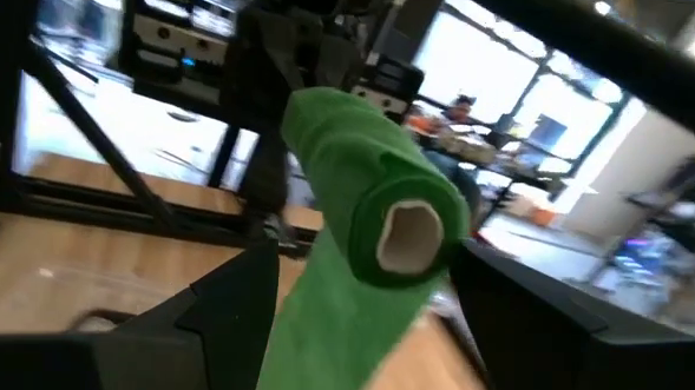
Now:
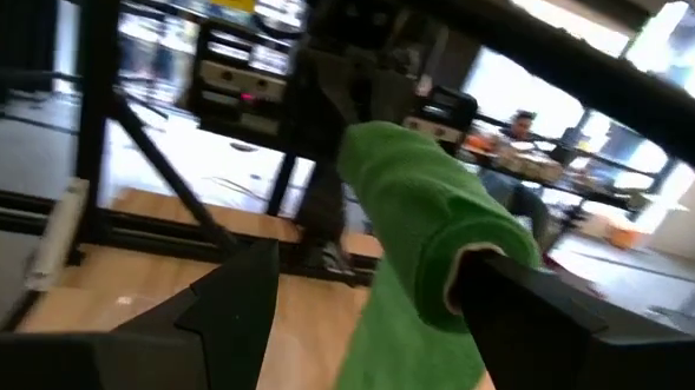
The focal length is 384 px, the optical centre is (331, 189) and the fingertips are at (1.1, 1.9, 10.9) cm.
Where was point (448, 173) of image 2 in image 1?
[384, 134]
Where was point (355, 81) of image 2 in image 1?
[301, 46]
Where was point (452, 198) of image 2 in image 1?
[384, 155]
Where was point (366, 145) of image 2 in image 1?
[309, 110]
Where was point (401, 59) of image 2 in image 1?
[349, 31]
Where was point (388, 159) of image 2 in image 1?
[329, 122]
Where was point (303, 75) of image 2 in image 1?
[247, 36]
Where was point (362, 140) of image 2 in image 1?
[306, 105]
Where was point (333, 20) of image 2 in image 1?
out of view
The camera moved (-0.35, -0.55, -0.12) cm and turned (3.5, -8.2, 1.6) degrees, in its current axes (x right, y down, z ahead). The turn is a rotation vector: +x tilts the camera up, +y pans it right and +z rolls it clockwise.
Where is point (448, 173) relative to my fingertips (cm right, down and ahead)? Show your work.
Same point in image 1: (384, 134)
Lens distortion: small
With the camera's turn undone = (384, 134) rotated by (-3.5, 8.2, -1.6) degrees = (440, 154)
Disparity in y = 154 - 173 = -19 px
Pixels from centre = 154 - 189 = -35 px
Depth = (focal length · move down - pixels from centre · move ahead) / disparity = (384 · (-0.55) - (-35) · (-0.12)) / (-19) = (-211.2 - 4.2) / (-19) = -215.4 / (-19) = 11.3 cm
Right of the camera = (x - centre x) · depth / focal length = (448 - 331) · 11.3 / 384 = 3.4 cm
Down from the camera = (y - centre y) · depth / focal length = (173 - 189) · 11.3 / 384 = -0.5 cm
Offset = (right, down, depth) - fingertips = (3.4, -0.5, 11.3) - (1.1, 1.9, 10.9) = (2.3, -2.4, 0.4) cm
Between the fingers? no
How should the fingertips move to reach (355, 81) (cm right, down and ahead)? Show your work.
Same point in image 1: (301, 46)
Lens distortion: small, but there's too little parallax to triangulate reliably
Depth ≈ 19.8 cm
Right of the camera = (x - centre x) · depth / focal length = (355 - 331) · 19.8 / 384 = 1.2 cm
Down from the camera = (y - centre y) · depth / focal length = (81 - 189) · 19.8 / 384 = -5.6 cm
Offset = (right, down, depth) - fingertips = (1.2, -5.6, 19.8) - (1.1, 1.9, 10.9) = (0.1, -7.5, 8.9) cm
Between the fingers? no
